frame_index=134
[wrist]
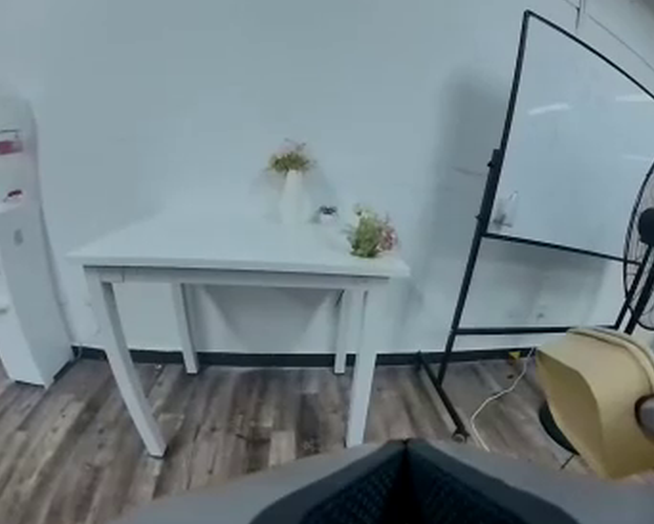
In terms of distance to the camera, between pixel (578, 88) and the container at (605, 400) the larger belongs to pixel (578, 88).
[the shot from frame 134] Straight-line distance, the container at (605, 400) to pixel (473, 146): 1.33 m.
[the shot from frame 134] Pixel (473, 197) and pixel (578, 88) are 0.68 m apart.
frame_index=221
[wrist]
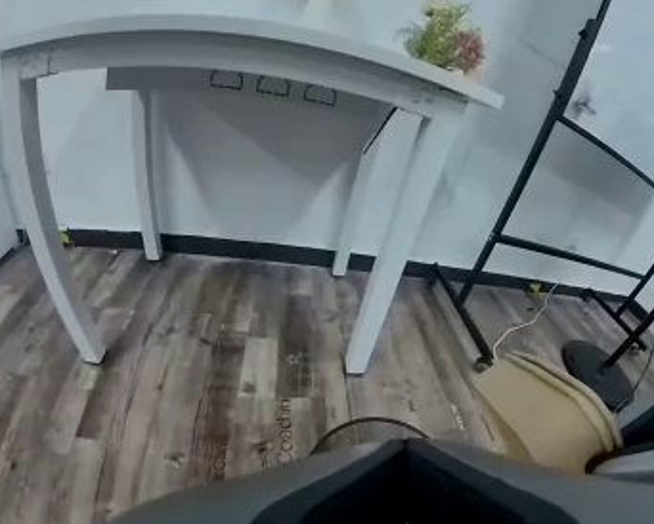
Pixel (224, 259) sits 1.22 m from the camera.
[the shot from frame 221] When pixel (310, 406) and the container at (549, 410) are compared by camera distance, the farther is pixel (310, 406).
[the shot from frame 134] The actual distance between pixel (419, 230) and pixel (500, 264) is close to 0.51 m.
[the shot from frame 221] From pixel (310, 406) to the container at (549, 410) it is 0.68 m.
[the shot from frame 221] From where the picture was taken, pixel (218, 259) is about 1.21 m away.
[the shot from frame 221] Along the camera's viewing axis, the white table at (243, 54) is 0.38 m out.
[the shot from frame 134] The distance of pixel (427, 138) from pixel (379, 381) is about 1.19 m.
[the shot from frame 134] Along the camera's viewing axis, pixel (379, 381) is 1.38 m out.
